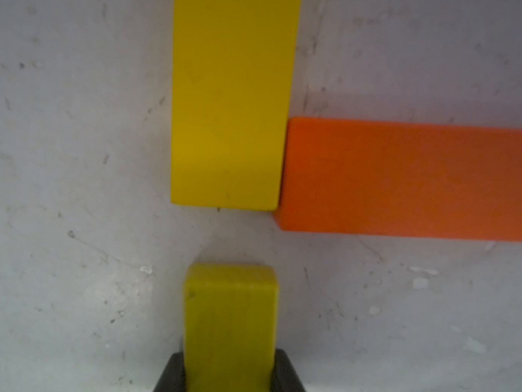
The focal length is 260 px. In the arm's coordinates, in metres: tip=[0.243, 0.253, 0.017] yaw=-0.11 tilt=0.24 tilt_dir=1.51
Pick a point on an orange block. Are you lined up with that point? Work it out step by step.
Orange block: pixel (437, 179)
Going straight down, the gripper lands at: (227, 368)
Offset right in the image: about 0.057 m
Offset up in the image: about 0.066 m
Image right, in the arm's axes = (cos(yaw), sin(yaw)) = (cos(-0.11), sin(-0.11)) = (0.994, -0.110)
Image up, in the arm's axes = (-sin(yaw), cos(yaw)) = (0.110, 0.994)
Move = offset right * image right + offset up * image up = 0.057 * (0.994, -0.110) + 0.066 * (0.110, 0.994) = (0.064, 0.059) m
Goal = tip + move = (0.243, 0.253) + (0.064, 0.059) = (0.307, 0.312) m
Length of the move = sqrt(0.064^2 + 0.059^2) = 0.087 m
Lined up (within 0.02 m)? 0.087 >= 0.02, so no
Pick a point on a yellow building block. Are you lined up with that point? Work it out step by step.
Yellow building block: pixel (230, 312)
Going straight down, the gripper lands at: (227, 368)
Offset right in the image: about 0.002 m
Offset up in the image: about 0.028 m
Image right, in the arm's axes = (cos(yaw), sin(yaw)) = (cos(-0.11), sin(-0.11)) = (0.994, -0.110)
Image up, in the arm's axes = (-sin(yaw), cos(yaw)) = (0.110, 0.994)
Move = offset right * image right + offset up * image up = 0.002 * (0.994, -0.110) + 0.028 * (0.110, 0.994) = (0.005, 0.028) m
Goal = tip + move = (0.243, 0.253) + (0.005, 0.028) = (0.248, 0.281) m
Length of the move = sqrt(0.005^2 + 0.028^2) = 0.028 m
Lined up (within 0.02 m)? 0.028 >= 0.02, so no
